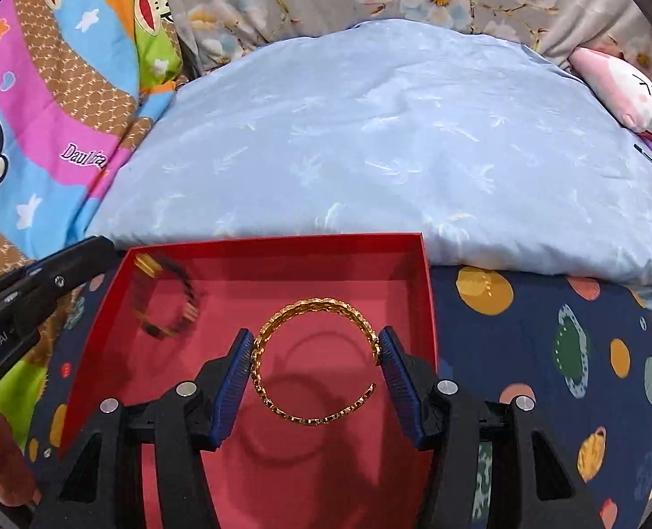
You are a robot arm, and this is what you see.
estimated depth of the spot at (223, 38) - 66.4 centimeters
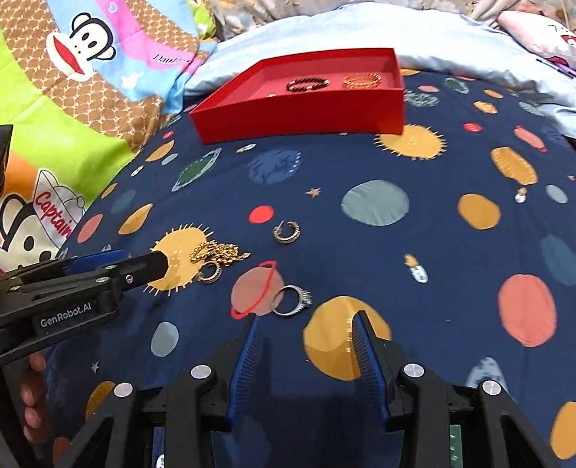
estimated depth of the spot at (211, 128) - 29.8 centimeters
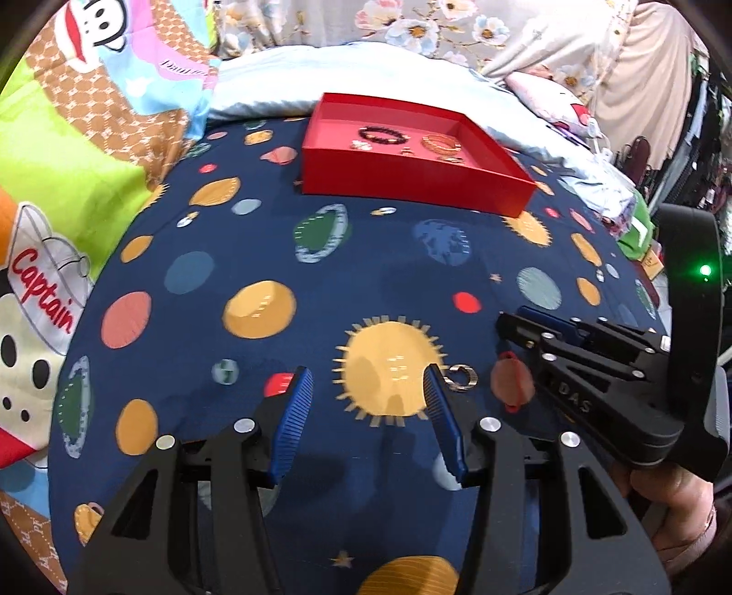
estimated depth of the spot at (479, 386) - 16.0 centimeters
